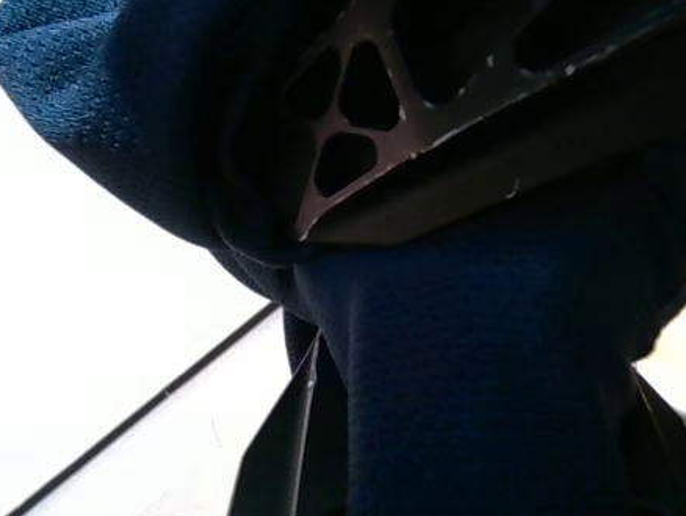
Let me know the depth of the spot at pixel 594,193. Approximately 0.075 metres.
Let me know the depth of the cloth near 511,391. Approximately 0.069 metres.
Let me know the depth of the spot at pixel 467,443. Approximately 0.068 metres.
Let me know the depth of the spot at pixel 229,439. Approximately 1.382 metres.
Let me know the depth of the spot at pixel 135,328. Approximately 1.723 metres.
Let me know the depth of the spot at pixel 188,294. Approximately 1.764 metres.
